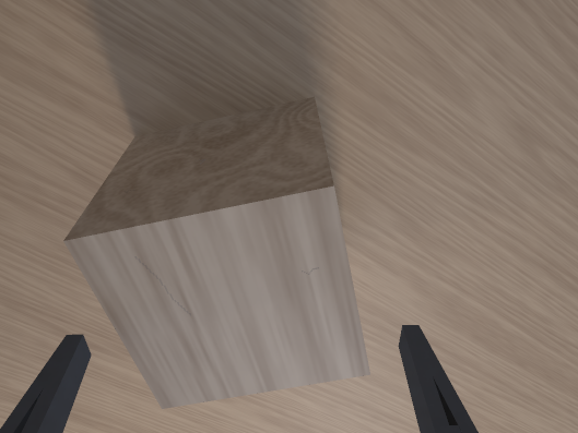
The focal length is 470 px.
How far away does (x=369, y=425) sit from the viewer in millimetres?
227

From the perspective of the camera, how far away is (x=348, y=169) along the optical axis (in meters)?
0.154

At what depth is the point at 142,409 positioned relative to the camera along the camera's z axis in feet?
0.711

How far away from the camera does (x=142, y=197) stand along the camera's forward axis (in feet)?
0.350

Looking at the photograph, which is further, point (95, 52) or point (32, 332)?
point (32, 332)

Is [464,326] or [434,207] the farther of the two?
[464,326]

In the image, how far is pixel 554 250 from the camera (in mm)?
173

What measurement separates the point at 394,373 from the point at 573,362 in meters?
0.079

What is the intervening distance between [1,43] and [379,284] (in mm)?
146

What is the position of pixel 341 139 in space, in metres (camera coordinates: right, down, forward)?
(0.017, -0.025, 0.148)

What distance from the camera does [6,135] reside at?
0.145 metres

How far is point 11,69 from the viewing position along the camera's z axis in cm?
13.5

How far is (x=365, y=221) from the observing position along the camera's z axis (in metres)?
0.165

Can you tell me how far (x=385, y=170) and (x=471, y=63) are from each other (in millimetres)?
41

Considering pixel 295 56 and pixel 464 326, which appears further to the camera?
pixel 464 326

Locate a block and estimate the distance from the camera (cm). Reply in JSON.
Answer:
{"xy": [225, 257], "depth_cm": 10.0}

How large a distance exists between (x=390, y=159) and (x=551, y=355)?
12.5 centimetres

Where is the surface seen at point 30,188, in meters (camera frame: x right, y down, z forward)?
(-0.086, -0.009, 0.155)
